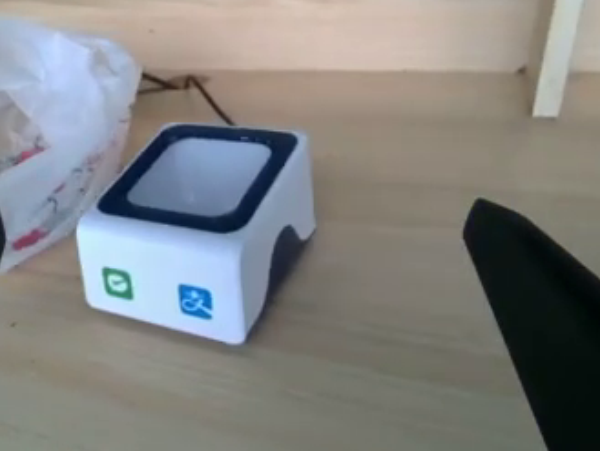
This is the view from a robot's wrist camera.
I want to know how far the surface at (33, 241) is from the camera. Roughly is fine. Reply in plain English. -> The camera is 37cm from the surface at (33, 241).
Tell me which of the surface at (95, 59) and the surface at (112, 262) is more distant from the lens. Reply in plain English. -> The surface at (95, 59) sits farther back.
Compute the depth of the surface at (77, 112) in camera coordinates. Roughly is fine. Reply in plain English. -> The depth is 51cm.
Checking: how far is the surface at (403, 225) from my camera right now? Roughly is fine. Reply in plain English. -> I'd say 40cm.
Please tell me the depth of the surface at (39, 431) as seen from the camera. Roughly is fine. Reply in plain English. -> Maybe 26cm.
Is the gap between the camera and the surface at (119, 309) smaller than 60cm? True or false? -> true
